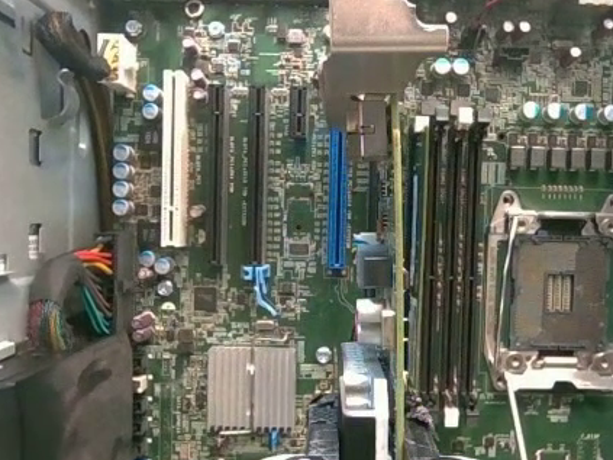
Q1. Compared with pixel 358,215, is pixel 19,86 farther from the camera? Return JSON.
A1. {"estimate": false}

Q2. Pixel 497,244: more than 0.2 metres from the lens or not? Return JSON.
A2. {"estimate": true}

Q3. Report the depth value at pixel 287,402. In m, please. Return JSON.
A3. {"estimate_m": 0.290}

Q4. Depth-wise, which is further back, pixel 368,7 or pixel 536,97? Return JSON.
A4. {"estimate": "pixel 536,97"}

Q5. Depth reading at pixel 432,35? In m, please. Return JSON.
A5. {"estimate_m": 0.124}

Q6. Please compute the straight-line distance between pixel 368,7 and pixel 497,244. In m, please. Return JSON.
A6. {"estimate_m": 0.191}

